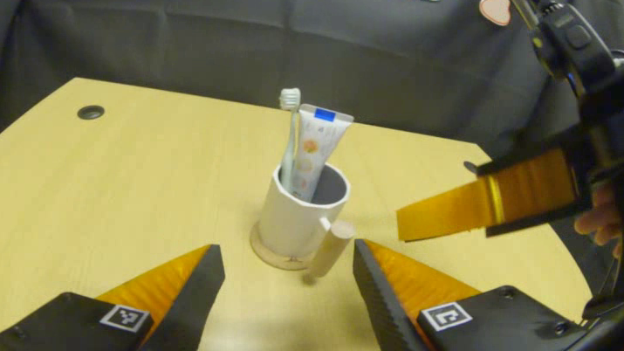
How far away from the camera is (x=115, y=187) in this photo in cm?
32.7

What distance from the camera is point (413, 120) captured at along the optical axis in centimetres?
87.7

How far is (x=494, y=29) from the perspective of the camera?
0.690 metres

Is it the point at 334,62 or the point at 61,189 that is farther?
the point at 334,62

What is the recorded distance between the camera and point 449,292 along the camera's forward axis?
100 millimetres

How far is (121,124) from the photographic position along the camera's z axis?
43.8cm

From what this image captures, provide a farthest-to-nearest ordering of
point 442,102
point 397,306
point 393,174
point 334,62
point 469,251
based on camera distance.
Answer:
point 442,102
point 334,62
point 393,174
point 469,251
point 397,306

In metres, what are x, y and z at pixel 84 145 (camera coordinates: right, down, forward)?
(-0.385, -0.039, 0.358)

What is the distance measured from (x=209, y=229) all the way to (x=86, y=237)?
0.534ft

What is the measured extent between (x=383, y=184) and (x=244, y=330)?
39.4 centimetres

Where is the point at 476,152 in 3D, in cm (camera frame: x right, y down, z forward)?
(56.3, -6.5, 83.9)

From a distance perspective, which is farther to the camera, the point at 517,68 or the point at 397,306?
the point at 517,68

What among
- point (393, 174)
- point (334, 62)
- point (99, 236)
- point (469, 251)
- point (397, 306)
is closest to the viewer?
point (397, 306)

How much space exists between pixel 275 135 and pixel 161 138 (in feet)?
0.763

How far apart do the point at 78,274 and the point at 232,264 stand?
0.186 metres

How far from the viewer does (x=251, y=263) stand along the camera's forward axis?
31.7cm

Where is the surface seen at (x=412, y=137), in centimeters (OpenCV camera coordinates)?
(29.6, -11.7, 77.6)

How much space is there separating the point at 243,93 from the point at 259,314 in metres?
0.655

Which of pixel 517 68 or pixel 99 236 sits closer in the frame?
pixel 99 236

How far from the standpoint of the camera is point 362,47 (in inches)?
27.48

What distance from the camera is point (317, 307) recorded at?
291 mm

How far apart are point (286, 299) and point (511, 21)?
1.140 meters

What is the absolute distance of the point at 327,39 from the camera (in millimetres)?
672
